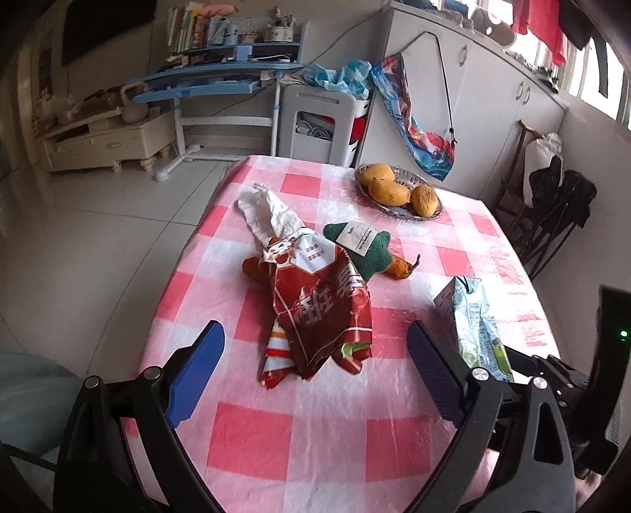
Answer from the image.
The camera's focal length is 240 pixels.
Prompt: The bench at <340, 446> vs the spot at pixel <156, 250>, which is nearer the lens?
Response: The bench at <340, 446>.

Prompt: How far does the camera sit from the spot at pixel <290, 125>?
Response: 41.3 inches.

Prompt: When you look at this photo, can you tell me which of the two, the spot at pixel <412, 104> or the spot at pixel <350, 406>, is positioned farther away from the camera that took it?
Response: The spot at pixel <412, 104>.

